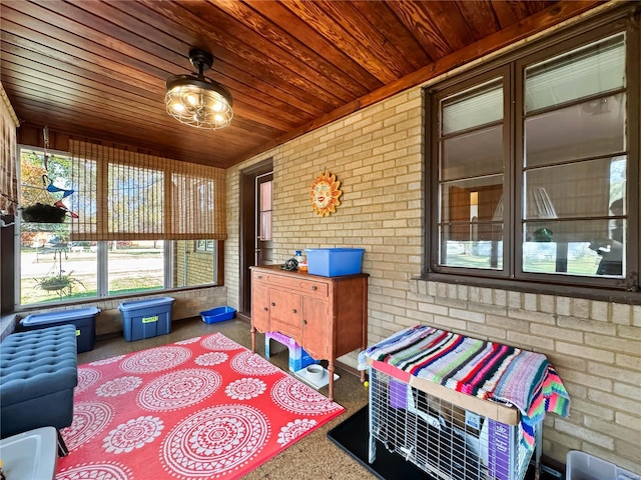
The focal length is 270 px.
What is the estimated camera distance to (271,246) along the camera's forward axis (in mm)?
4051

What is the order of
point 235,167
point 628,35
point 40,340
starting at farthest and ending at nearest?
point 235,167, point 40,340, point 628,35

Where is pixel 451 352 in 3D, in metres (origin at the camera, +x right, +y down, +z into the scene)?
(0.82, 0.70, 1.67)

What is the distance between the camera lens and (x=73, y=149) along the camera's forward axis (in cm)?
335

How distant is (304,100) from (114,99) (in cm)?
182

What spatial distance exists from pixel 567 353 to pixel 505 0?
6.71ft

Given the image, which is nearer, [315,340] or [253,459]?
[253,459]

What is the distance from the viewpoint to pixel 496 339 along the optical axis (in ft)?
5.89

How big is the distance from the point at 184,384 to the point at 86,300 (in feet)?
7.40

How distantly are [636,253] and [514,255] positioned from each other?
0.53m

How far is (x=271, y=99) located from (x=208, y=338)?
3.02 m

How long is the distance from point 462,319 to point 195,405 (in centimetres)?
218

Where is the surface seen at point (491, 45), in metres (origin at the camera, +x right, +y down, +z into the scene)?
(1.14, -1.30, 1.79)

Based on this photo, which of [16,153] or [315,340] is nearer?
[315,340]

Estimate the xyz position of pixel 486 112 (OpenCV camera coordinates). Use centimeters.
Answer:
(122, -94, 196)

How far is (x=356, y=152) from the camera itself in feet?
8.64

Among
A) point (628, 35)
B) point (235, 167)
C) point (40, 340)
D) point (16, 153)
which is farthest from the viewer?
point (235, 167)

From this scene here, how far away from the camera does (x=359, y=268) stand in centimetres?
255

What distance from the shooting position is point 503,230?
72.2 inches

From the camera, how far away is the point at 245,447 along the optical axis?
1728 mm

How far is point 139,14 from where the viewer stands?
63.0 inches

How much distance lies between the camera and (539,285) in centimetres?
166

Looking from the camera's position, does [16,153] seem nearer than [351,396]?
No
